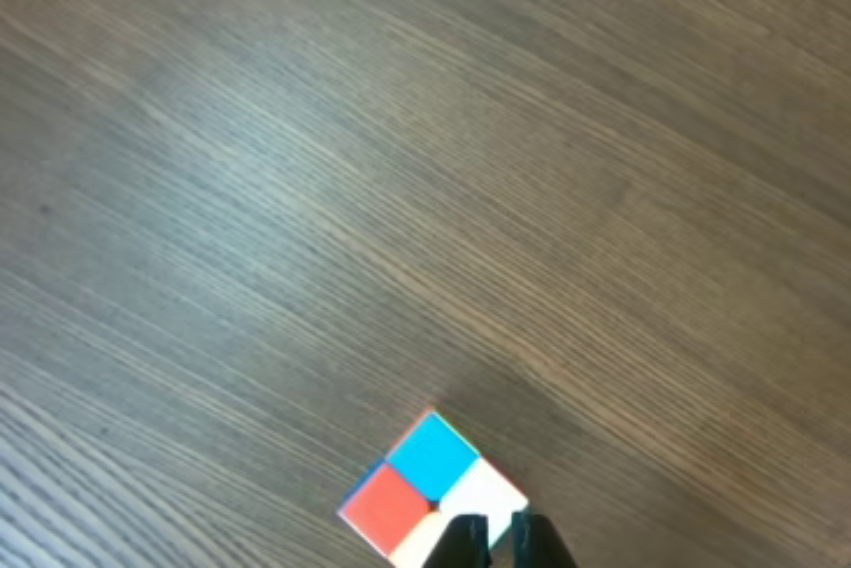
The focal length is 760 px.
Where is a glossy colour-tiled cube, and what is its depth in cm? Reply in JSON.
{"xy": [431, 483], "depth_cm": 27.0}
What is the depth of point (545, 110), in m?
0.34
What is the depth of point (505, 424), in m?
0.32
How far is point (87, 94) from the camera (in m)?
0.33
